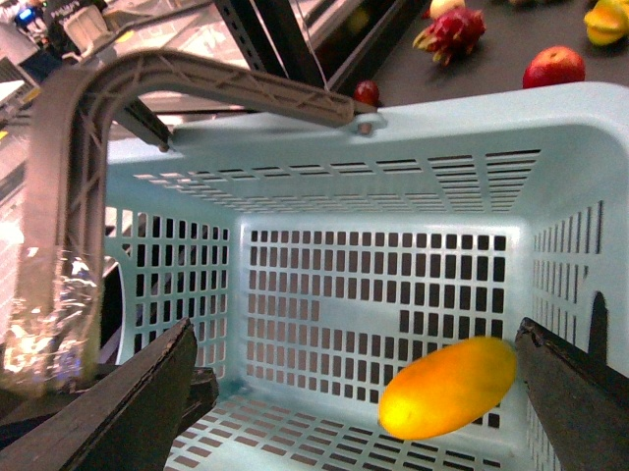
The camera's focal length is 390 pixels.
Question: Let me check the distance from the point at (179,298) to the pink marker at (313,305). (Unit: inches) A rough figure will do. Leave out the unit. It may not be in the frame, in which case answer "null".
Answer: null

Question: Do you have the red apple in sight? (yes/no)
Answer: yes

